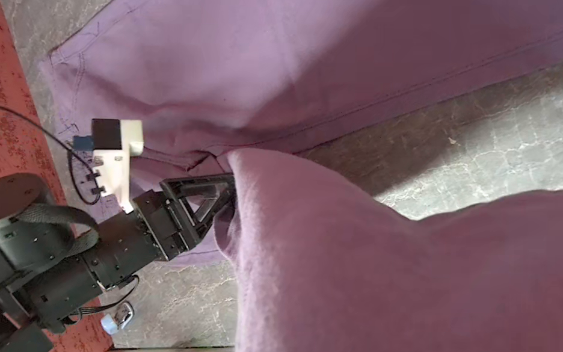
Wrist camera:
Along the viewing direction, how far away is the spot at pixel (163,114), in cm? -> 59.7 cm, roughly.
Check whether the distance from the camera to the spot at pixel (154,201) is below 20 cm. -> No.
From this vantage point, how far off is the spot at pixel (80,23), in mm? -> Close to 679 mm.
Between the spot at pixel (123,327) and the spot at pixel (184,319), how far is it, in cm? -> The distance is about 18.0 cm.
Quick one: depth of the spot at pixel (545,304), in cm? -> It's 11.5 cm away.
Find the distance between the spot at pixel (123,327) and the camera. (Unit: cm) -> 77.8 cm.
